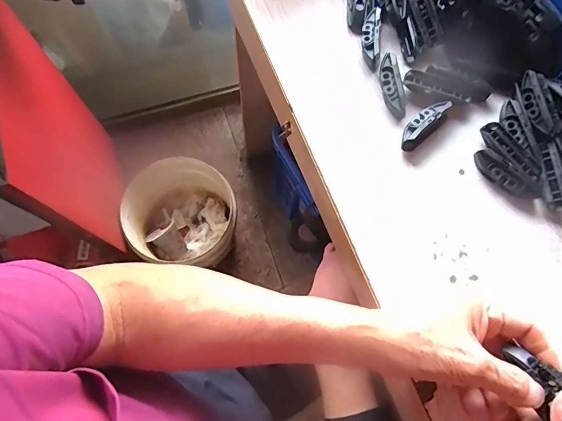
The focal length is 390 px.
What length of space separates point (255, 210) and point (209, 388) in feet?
2.601

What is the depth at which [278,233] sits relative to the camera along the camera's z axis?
116.9cm

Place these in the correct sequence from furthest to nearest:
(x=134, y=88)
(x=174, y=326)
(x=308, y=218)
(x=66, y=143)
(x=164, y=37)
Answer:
(x=134, y=88), (x=164, y=37), (x=66, y=143), (x=308, y=218), (x=174, y=326)

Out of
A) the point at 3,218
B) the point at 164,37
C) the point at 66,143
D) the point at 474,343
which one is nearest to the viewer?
the point at 474,343

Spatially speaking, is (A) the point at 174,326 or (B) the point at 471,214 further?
(B) the point at 471,214

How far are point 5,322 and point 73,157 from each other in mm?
787

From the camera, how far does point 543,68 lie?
1.380 feet

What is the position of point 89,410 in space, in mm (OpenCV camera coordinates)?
(-126, 132, 258)

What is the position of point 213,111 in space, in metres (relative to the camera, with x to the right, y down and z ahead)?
(-0.218, -0.322, 1.281)

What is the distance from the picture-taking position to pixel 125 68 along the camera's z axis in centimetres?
131.7

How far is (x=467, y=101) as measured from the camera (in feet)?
1.388

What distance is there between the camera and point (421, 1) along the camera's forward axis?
43.3 cm

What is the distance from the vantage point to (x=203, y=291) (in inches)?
12.66

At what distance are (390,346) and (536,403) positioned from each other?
10.9 cm

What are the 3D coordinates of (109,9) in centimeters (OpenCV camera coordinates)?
(-50.0, -58.6, 114.5)

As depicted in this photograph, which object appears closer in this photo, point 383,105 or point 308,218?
point 383,105

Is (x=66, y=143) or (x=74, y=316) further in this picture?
(x=66, y=143)

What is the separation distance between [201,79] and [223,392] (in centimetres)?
115.2

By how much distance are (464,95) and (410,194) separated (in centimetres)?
12.6

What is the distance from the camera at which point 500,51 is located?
414 millimetres

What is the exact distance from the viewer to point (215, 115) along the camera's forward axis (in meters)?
1.273

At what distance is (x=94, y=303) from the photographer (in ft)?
0.974

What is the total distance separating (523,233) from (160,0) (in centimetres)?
112.7
